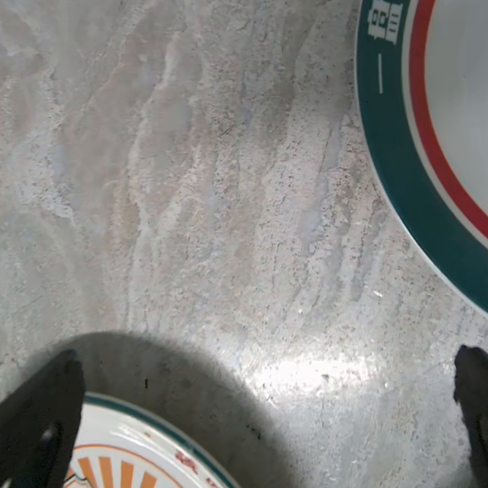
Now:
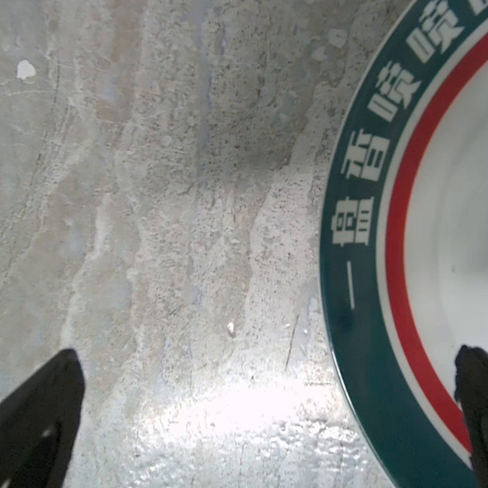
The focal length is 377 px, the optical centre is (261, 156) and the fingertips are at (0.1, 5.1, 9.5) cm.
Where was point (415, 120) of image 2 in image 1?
out of view
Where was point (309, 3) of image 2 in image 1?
out of view
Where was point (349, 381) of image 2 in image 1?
[376, 148]
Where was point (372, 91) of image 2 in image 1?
out of view
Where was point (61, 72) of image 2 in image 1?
out of view
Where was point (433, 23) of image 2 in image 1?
out of view
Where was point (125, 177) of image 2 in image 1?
[192, 17]
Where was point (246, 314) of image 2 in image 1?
[288, 130]
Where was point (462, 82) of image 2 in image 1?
out of view
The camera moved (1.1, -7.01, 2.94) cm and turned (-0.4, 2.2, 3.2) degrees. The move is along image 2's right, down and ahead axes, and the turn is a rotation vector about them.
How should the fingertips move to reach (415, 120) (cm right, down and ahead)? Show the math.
In image 1: out of view, so can't triangulate
Depth by eye ≈ 11.3 cm
Right of the camera = (x - centre x) * depth / focal length = (415 - 261) * 11.3 / 377 = 4.6 cm
Down from the camera = (y - centre y) * depth / focal length = (120 - 156) * 11.3 / 377 = -1.1 cm
From the fingertips = (right, down, depth) - fingertips = (4.6, -1.1, 11.3) - (0.1, 5.1, 9.5) = (4.5, -6.2, 1.8) cm
Between the fingers? no
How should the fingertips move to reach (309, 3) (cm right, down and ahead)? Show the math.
In image 1: out of view, so can't triangulate
Depth by eye ≈ 13.2 cm
Right of the camera ≈ 1.7 cm
Down from the camera ≈ -5.0 cm
From the fingertips = (right, down, depth) - fingertips = (1.7, -5.0, 13.2) - (0.1, 5.1, 9.5) = (1.6, -10.1, 3.7) cm
Between the fingers? no
